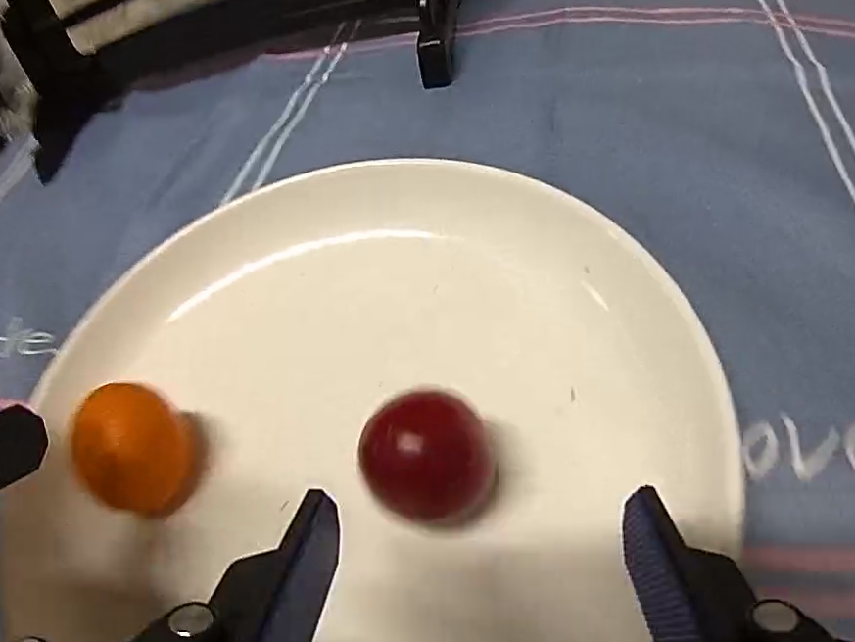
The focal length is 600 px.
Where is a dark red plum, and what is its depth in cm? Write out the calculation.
Pixel: (426, 456)
Endpoints: (411, 392), (441, 526)
Size in pixels = √((441 − 411)² + (526 − 392)²) = 137 px
Physical size ≈ 3.8 cm
Distance = focal length × physical size ÷ size in pixels = 600 × 3.8 ÷ 137 = 16.6 cm
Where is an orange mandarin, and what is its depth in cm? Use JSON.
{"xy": [131, 448], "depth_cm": 17.4}
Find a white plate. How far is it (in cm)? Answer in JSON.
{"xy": [394, 238], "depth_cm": 23.5}
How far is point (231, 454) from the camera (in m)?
0.201
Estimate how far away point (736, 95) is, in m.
0.268
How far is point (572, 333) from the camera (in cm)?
19.9
